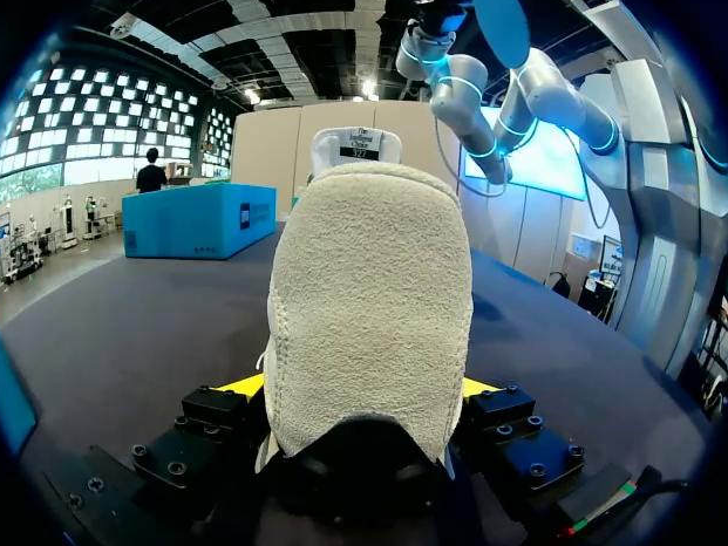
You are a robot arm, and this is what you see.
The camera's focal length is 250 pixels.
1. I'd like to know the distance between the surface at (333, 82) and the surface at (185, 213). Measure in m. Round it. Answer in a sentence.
The segment joining the surface at (333, 82) and the surface at (185, 213) has a length of 6.19 metres.
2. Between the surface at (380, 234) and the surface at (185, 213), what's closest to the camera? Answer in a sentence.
Of the surface at (380, 234) and the surface at (185, 213), the camera is closer to the surface at (380, 234).
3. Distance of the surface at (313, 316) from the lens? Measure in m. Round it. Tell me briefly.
The surface at (313, 316) is at a depth of 0.07 metres.
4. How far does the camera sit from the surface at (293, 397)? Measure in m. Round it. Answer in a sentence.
The photo places the surface at (293, 397) at a depth of 0.07 metres.
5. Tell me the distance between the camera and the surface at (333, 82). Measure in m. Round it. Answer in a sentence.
Along the camera's viewing axis, the surface at (333, 82) is 4.63 metres out.
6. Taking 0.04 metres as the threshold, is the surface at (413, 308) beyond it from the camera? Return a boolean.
True
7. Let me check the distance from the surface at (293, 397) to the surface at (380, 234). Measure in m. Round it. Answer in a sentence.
The direct distance between the surface at (293, 397) and the surface at (380, 234) works out to 0.06 metres.
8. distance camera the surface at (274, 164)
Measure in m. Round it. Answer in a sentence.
The distance from the camera to the surface at (274, 164) is 2.33 metres.
